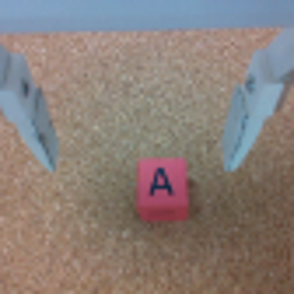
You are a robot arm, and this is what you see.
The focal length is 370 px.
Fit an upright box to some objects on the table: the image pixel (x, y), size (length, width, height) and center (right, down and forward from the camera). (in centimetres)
- pink letter cube: [162, 194], [3.9, 3.6, 3.3], [1.2, 3.3, 27.3] cm

